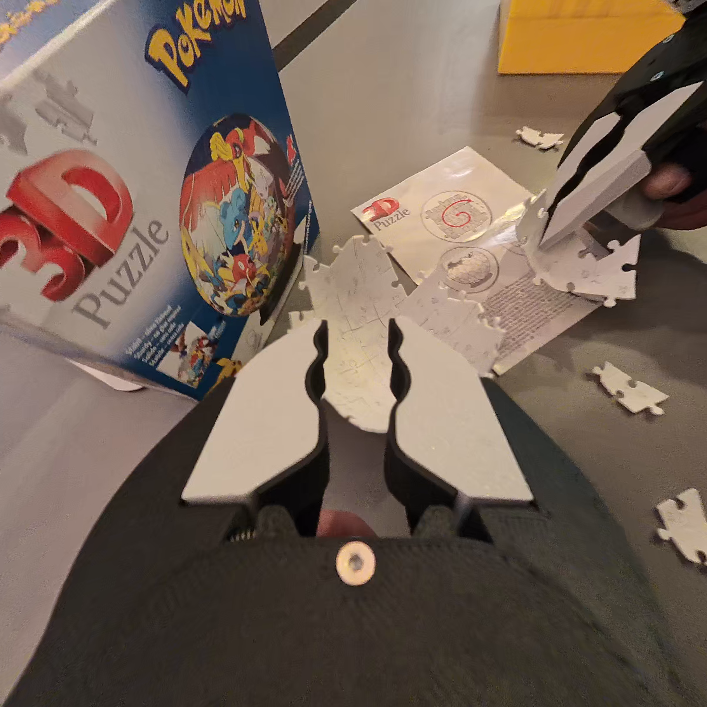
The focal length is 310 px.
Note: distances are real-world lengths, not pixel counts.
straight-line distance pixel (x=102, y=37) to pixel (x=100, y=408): 24.9 cm
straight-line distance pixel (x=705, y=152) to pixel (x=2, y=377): 53.3 cm
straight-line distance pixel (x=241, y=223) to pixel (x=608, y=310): 27.9 cm
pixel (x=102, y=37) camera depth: 10.3 cm
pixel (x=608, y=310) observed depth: 24.2 cm
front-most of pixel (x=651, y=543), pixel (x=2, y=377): Pixel (x=651, y=543)
